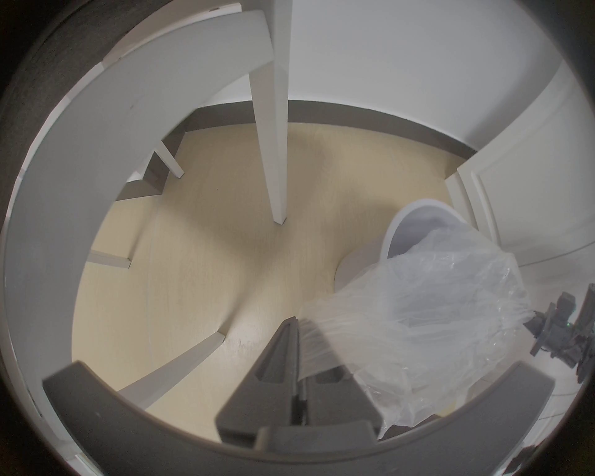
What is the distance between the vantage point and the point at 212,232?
0.392 meters

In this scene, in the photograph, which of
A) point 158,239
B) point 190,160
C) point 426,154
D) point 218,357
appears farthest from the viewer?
point 426,154

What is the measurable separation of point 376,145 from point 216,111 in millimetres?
595

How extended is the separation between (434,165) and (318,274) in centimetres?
70.0

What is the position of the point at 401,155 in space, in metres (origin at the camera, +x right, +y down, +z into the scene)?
(0.412, -0.326, 0.517)

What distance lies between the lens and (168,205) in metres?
0.402

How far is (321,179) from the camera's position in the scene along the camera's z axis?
456 mm

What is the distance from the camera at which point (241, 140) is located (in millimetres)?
479

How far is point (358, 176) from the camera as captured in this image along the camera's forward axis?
469 millimetres

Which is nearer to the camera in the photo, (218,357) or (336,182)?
(218,357)

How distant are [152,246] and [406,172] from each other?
0.872m

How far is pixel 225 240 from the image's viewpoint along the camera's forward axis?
0.390 m

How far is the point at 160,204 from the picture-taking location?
401 millimetres

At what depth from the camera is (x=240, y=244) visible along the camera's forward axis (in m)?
0.390

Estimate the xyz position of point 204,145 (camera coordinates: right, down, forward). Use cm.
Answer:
(-32.3, -33.0, 46.8)

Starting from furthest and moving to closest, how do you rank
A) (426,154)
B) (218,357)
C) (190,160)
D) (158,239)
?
(426,154) → (190,160) → (158,239) → (218,357)

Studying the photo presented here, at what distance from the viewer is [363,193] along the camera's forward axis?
17.90 inches

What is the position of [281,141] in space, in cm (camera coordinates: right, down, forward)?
(-1.7, -11.2, 16.7)

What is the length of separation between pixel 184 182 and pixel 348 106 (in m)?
0.601

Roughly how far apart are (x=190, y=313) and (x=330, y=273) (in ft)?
1.209

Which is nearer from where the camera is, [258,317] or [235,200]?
[258,317]

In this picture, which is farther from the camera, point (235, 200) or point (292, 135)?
point (292, 135)

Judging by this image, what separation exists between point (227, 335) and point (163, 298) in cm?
20.3
